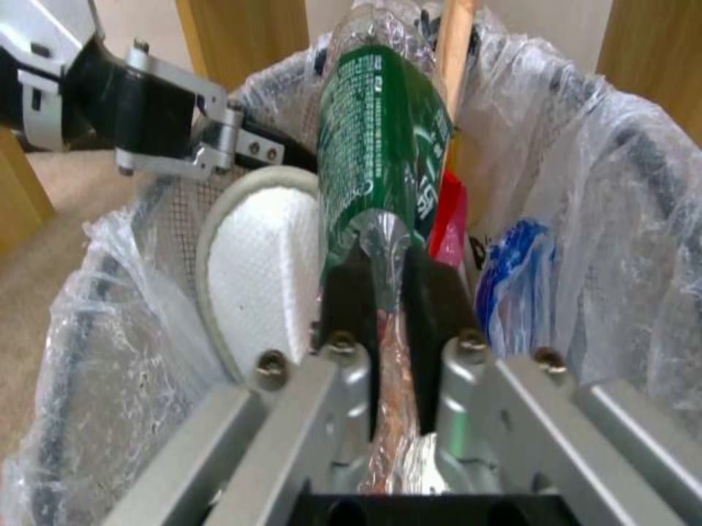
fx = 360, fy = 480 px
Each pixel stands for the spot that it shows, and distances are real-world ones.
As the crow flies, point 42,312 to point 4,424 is 192 millimeters.
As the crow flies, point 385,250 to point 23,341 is 776 millimeters.
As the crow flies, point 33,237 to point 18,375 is 369 millimeters.
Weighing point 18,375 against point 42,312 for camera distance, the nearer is point 18,375.
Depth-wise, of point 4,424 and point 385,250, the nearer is point 385,250.
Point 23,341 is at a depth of 620 millimeters.
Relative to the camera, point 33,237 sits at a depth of 823 millimeters.
